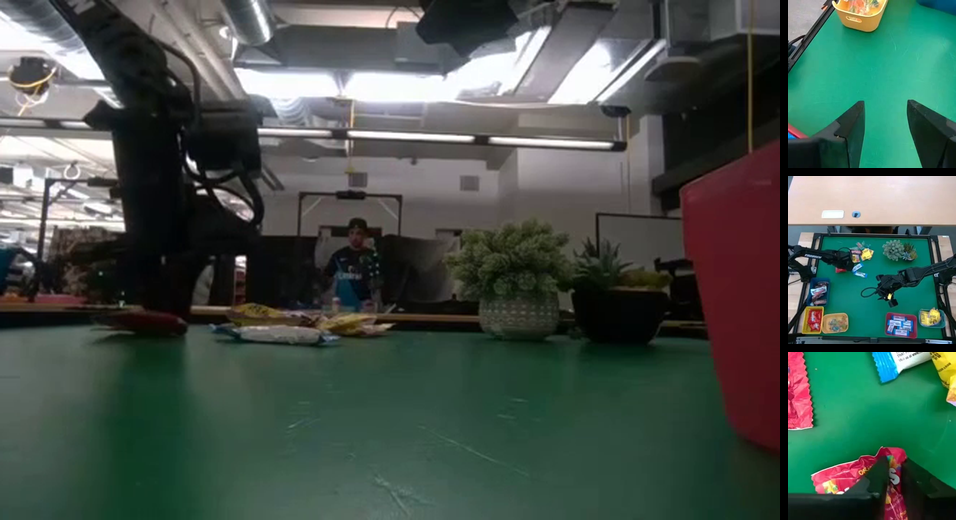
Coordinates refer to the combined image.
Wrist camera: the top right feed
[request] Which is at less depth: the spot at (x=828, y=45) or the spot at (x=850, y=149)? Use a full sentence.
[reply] Between the spot at (x=828, y=45) and the spot at (x=850, y=149), the one more in the foreground is the spot at (x=850, y=149).
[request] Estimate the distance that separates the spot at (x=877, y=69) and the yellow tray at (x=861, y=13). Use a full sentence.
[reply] From the spot at (x=877, y=69) to the yellow tray at (x=861, y=13) it is 123 millimeters.
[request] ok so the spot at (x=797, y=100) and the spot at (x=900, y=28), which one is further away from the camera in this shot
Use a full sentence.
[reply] Of the spot at (x=797, y=100) and the spot at (x=900, y=28), the one sitting further away is the spot at (x=900, y=28).
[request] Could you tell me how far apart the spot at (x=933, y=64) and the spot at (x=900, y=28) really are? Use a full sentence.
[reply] Measured point to point, the spot at (x=933, y=64) and the spot at (x=900, y=28) are 114 millimeters apart.
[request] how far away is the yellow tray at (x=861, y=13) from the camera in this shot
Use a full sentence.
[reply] The camera is separated from the yellow tray at (x=861, y=13) by 316 millimeters.
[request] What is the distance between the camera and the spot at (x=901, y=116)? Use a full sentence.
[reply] Along the camera's viewing axis, the spot at (x=901, y=116) is 278 millimeters out.
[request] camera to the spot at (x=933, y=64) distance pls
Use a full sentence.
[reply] The depth of the spot at (x=933, y=64) is 317 millimeters.
